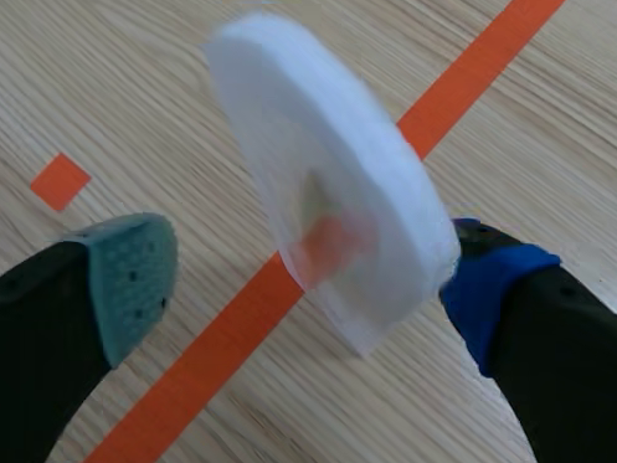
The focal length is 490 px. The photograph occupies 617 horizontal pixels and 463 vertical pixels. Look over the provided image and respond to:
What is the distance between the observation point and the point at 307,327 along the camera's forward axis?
0.190 m

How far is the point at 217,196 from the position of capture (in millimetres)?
209

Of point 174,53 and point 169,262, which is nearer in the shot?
point 169,262

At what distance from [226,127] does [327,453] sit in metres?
0.140

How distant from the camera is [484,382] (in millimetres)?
178

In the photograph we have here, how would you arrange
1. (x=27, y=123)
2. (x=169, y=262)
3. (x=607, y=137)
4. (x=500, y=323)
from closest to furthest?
(x=500, y=323)
(x=169, y=262)
(x=607, y=137)
(x=27, y=123)

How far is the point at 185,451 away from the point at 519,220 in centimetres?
15.7

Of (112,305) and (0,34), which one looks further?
(0,34)

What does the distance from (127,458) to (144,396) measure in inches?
0.85

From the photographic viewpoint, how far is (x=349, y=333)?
7.31 inches

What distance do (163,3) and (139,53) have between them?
3.1cm

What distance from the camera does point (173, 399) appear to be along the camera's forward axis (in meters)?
0.186

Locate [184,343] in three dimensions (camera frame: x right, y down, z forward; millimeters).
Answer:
(-47, 43, 192)

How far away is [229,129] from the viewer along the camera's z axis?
0.714 ft

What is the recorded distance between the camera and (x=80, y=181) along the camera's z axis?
216 mm

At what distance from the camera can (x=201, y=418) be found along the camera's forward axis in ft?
0.601

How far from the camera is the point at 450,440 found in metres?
0.174

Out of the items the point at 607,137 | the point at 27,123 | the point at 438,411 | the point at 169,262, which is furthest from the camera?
the point at 27,123

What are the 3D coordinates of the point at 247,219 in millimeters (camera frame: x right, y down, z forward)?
(-25, -5, 205)

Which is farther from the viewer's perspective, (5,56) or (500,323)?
(5,56)

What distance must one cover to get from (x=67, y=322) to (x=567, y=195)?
0.188 meters

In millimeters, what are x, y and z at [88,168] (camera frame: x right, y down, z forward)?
(-95, -28, 217)

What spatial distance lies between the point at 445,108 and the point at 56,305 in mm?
174
